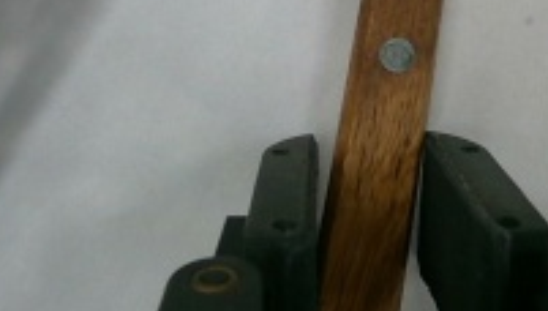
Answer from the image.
How far off is point [192, 257] from whoever took this picture? Report lengths in centimeters.
11.3 cm

Which is the far one, point [363, 252] or point [113, 276]?
point [113, 276]

Order point [47, 203] and point [396, 290] by distance to the camera: which is closest?
point [396, 290]

Say the depth of point [513, 4]. Report lengths in centimeters.
10.8 cm

